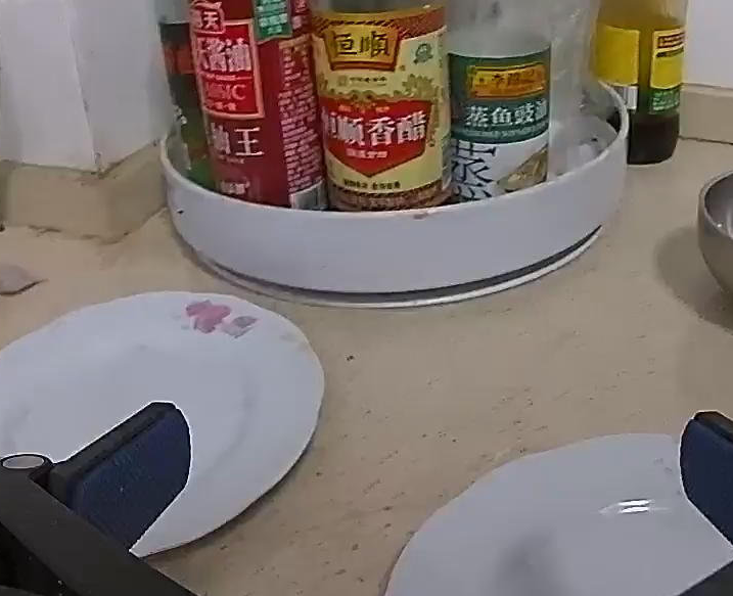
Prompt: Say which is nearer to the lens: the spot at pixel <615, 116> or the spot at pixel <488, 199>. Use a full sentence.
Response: The nearer to the camera, of the spot at pixel <615, 116> and the spot at pixel <488, 199>, is the spot at pixel <488, 199>.

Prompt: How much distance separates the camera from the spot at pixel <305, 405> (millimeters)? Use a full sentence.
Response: The photo places the spot at pixel <305, 405> at a depth of 315 mm.

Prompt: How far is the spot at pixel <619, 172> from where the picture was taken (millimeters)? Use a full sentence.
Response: Along the camera's viewing axis, the spot at pixel <619, 172> is 432 mm out.

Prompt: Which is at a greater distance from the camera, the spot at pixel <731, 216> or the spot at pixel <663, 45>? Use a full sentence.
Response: Comparing how far the spot at pixel <731, 216> and the spot at pixel <663, 45> are from the camera, the farther is the spot at pixel <663, 45>.

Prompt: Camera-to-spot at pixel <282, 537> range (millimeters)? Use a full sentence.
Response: The camera is separated from the spot at pixel <282, 537> by 275 mm.

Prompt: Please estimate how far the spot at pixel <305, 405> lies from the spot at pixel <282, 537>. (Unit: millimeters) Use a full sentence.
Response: The distance of the spot at pixel <305, 405> from the spot at pixel <282, 537> is about 60 mm.

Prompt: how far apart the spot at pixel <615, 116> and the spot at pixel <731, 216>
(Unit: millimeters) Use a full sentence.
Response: The actual distance between the spot at pixel <615, 116> and the spot at pixel <731, 216> is close to 120 mm.

